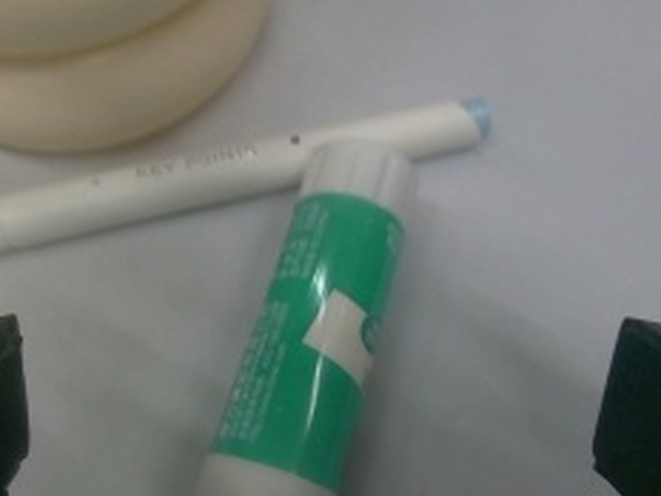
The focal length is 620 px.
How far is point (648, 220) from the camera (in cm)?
15.0
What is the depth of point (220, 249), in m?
0.15
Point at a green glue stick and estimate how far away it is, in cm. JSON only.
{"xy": [303, 397], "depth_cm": 11.1}
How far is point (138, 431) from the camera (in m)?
0.13
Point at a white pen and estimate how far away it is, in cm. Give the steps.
Location: (186, 183)
Edges: (179, 158), (190, 208)
Apparent size = √((190 - 179)² + (208 - 158)²) = 51 px
Real size ≈ 1.2 cm
Depth = focal length × real size / apparent size = 620 × 1.2 / 51 = 14.6 cm
